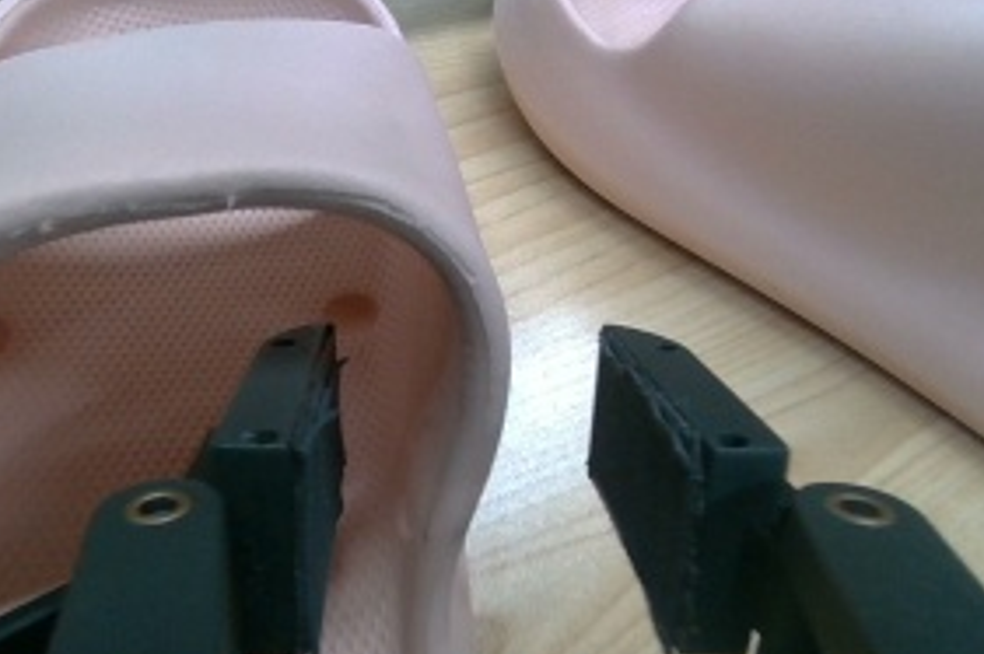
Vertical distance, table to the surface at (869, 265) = 2.6 cm
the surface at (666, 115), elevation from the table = 3.3 cm
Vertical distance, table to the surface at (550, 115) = 1.6 cm
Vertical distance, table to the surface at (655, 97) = 3.5 cm
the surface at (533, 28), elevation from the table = 2.9 cm
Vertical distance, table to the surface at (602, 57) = 3.5 cm
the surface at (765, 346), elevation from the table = 0.0 cm
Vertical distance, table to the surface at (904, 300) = 2.3 cm
